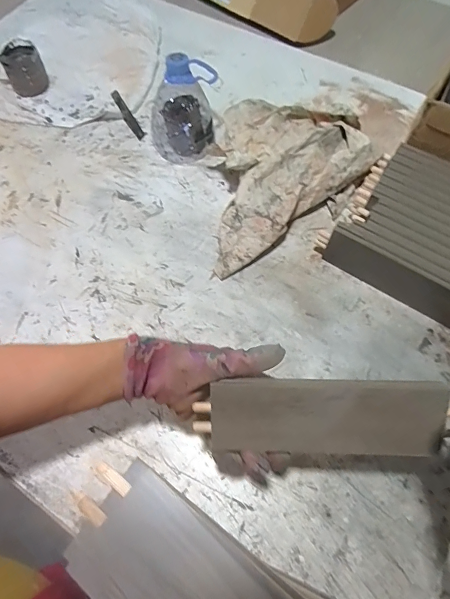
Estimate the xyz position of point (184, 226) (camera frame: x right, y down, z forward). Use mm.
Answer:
(-60, -107, 552)

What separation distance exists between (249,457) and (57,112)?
66.4 centimetres

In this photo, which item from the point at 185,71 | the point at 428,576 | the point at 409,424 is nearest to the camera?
the point at 409,424

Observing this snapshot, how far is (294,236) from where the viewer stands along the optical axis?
543 mm

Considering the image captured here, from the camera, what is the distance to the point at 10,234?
0.556 m

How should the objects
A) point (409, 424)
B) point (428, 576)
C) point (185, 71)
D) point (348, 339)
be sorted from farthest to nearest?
point (185, 71), point (348, 339), point (428, 576), point (409, 424)

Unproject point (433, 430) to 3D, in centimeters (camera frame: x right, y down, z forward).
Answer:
(17.8, 11.3, 32.4)

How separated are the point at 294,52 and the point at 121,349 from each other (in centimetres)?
65.3

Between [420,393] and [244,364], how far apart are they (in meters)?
0.151

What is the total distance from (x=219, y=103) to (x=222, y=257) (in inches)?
13.62

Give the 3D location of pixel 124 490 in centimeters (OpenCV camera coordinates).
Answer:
(-5.9, 11.1, 21.3)

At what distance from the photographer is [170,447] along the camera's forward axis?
1.352ft

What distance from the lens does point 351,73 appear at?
67.4cm

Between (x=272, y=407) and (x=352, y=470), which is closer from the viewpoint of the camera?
(x=272, y=407)

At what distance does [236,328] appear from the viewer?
1.566 ft

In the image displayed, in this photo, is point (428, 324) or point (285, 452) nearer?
point (285, 452)

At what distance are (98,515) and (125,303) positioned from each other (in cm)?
31.8

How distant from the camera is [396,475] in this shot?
40.3 centimetres

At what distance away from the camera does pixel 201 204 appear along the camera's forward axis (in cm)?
57.4

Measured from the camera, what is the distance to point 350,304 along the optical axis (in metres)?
0.495

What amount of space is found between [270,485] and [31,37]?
916 mm

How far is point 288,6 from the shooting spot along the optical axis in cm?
104.3

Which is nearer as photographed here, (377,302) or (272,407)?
(272,407)
